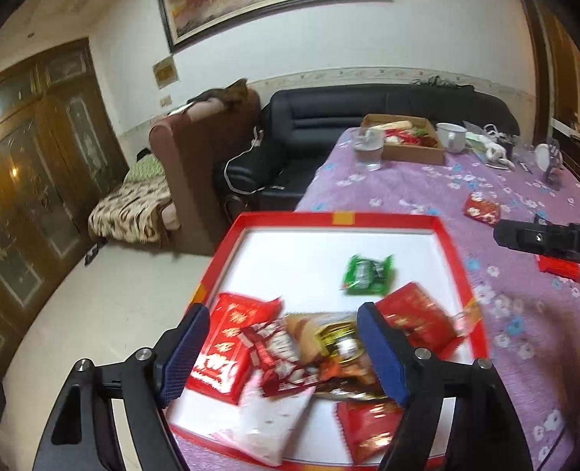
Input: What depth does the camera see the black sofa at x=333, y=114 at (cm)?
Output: The distance from the camera to the black sofa at x=333, y=114 is 138.7 cm.
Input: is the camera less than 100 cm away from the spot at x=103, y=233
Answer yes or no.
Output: No.
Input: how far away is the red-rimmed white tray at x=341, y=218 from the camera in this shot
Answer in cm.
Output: The camera sees the red-rimmed white tray at x=341, y=218 at a depth of 28.4 cm.
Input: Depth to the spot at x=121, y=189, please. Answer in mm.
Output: The spot at x=121, y=189 is at a depth of 2015 mm.
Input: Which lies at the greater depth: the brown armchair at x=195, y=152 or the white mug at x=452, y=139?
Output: As for the brown armchair at x=195, y=152 and the white mug at x=452, y=139, the farther away is the brown armchair.
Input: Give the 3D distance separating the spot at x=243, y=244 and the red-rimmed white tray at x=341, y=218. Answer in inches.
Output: The segment joining the spot at x=243, y=244 and the red-rimmed white tray at x=341, y=218 has a length of 5.0 in.
